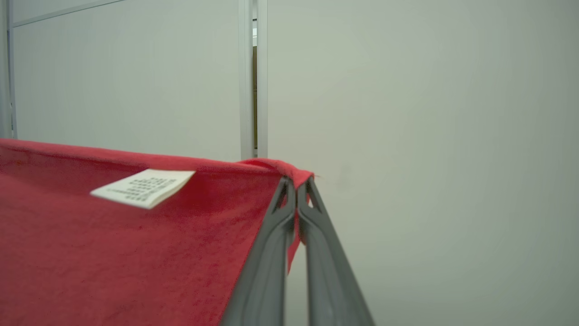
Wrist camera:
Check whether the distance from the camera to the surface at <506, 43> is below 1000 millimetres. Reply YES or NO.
YES

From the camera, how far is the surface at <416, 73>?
The z-distance from the camera to the surface at <416, 73> is 566 millimetres.

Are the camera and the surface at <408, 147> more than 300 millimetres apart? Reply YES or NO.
YES

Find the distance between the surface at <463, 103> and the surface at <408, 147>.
Straight-line distance, the surface at <463, 103> to the surface at <408, 147>: 174 millimetres.

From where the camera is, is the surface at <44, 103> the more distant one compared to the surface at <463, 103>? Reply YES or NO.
YES

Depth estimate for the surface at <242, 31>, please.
The depth at the surface at <242, 31> is 635 millimetres.

